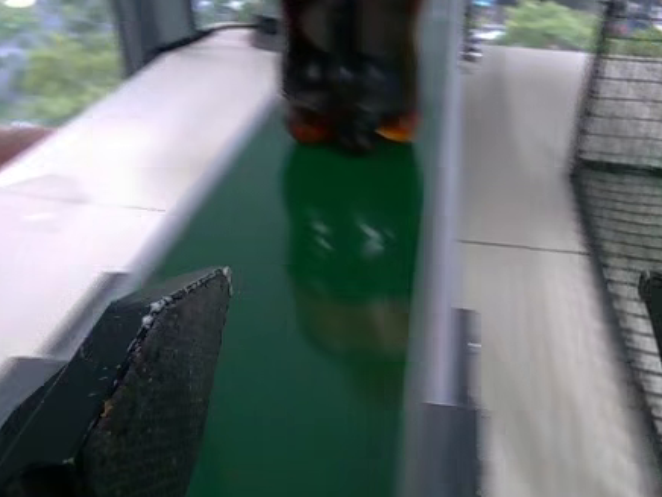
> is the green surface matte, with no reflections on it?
No, it's glossy and shows a clear reflection.
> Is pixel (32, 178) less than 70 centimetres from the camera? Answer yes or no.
yes
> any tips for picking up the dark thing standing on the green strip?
Line the jaws up on both sides of its body and close gently, keeping it upright so it doesn't tip over.
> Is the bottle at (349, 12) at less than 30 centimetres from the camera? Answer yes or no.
yes
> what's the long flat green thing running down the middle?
It looks like a conveyor belt with a shiny green surface and metal side rails.
